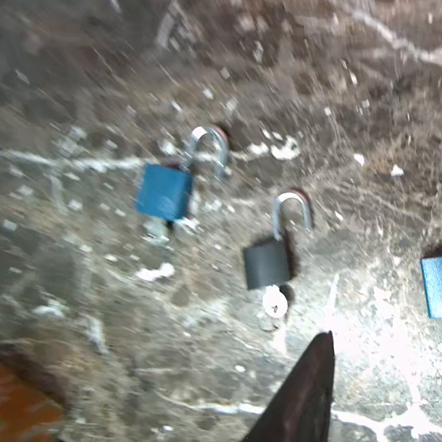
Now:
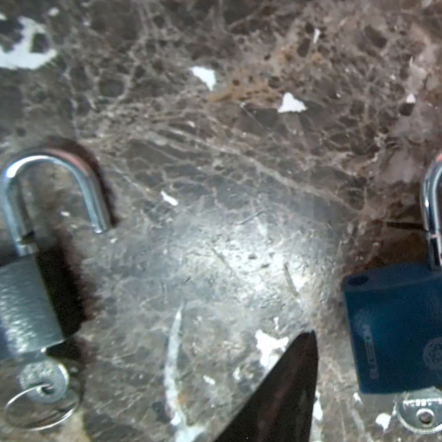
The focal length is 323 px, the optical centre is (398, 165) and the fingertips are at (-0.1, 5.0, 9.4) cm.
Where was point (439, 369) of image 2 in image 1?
out of view
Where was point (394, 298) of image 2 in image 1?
out of view
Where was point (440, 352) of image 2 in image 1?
out of view
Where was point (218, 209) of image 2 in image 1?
[360, 221]
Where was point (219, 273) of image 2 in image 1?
[358, 254]
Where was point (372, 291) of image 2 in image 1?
[434, 260]
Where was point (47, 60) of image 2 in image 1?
[295, 155]
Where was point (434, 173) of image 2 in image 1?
out of view
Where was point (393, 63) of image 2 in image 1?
out of view
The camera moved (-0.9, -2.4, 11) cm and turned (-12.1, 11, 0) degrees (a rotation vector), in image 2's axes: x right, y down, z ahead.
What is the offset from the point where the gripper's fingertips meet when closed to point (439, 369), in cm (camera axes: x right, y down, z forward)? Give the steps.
Match in image 1: out of view, so can't triangulate
Estimated depth ≈ 10.1 cm
Right of the camera ≈ 1.3 cm
Down from the camera ≈ 6.0 cm
From the fingertips = (right, down, depth) - fingertips = (1.3, 6.0, 10.1) - (-0.1, 5.0, 9.4) = (1.4, 1.0, 0.7) cm
Between the fingers? maybe
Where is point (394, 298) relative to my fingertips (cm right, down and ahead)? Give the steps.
Match in image 1: out of view, so can't triangulate
Estimated depth ≈ 9.8 cm
Right of the camera ≈ -0.1 cm
Down from the camera ≈ 3.8 cm
From the fingertips = (right, down, depth) - fingertips = (-0.1, 3.8, 9.8) - (-0.1, 5.0, 9.4) = (0.0, -1.2, 0.4) cm
Between the fingers? maybe
